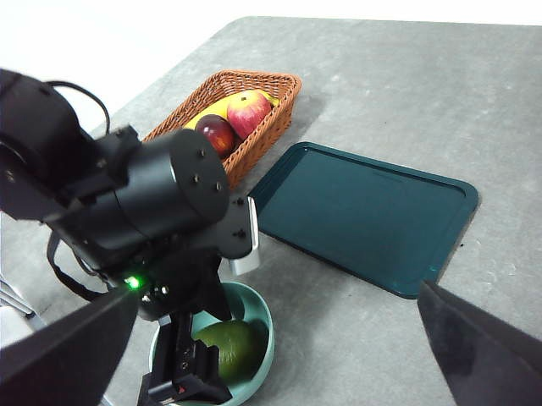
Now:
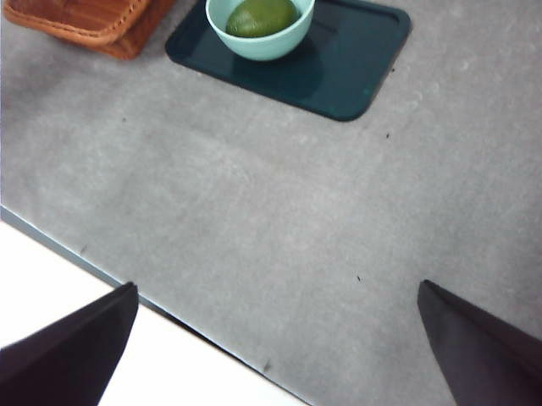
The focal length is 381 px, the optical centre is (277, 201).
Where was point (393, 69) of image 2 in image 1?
[461, 245]
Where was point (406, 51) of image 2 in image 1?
[475, 225]
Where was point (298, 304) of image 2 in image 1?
out of view
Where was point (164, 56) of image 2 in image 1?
hidden
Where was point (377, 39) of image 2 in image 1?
[442, 211]
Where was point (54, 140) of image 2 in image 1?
hidden
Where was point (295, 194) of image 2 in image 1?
[353, 382]
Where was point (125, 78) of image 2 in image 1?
hidden
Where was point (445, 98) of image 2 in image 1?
[524, 282]
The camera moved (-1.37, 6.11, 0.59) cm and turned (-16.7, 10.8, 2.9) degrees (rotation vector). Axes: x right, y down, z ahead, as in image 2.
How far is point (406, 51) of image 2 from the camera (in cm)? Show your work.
In image 1: (475, 225)
Lens distortion: small
With the camera's turn undone = (475, 225) rotated by (16.7, -10.8, -2.9) degrees = (393, 107)
Shift in y = 107 - 51 = 56 px
Pixels from centre = 107 - 201 = -94 px
Depth = (focal length × move down - pixels from centre × move ahead) / shift = (381 × 6.11 - (-94) × 0.59) / 56 = (2327.91 - (-55.46)) / 56 = 2383.37 / 56 = 42.6 cm
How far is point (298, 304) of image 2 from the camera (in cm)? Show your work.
In image 1: out of view, so can't triangulate
Estimated depth ≈ 33.7 cm
